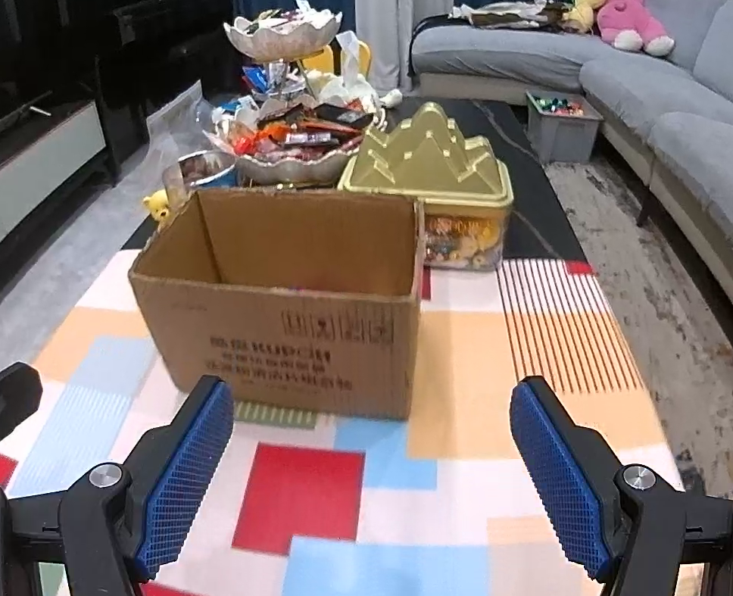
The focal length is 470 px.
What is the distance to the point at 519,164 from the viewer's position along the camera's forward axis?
0.811m

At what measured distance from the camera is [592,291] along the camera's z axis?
53.2 cm

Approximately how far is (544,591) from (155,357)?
44.1 centimetres

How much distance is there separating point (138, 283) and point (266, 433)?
0.174m

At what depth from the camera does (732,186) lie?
2.540 ft

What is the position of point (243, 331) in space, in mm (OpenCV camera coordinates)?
(-97, 27, 360)

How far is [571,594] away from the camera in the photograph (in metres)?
0.275

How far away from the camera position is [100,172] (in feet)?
5.701

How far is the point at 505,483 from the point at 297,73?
3.343ft

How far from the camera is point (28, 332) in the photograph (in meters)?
1.085

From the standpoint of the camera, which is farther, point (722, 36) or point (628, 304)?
point (722, 36)

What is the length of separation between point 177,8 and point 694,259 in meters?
2.361

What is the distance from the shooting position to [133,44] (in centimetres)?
153.7

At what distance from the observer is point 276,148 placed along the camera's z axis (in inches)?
26.07

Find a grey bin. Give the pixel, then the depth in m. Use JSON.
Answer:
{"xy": [561, 126], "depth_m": 1.604}

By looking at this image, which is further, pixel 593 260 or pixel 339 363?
pixel 593 260

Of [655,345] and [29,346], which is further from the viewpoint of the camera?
[29,346]

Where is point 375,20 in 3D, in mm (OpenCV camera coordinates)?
(46, -1565, 2317)
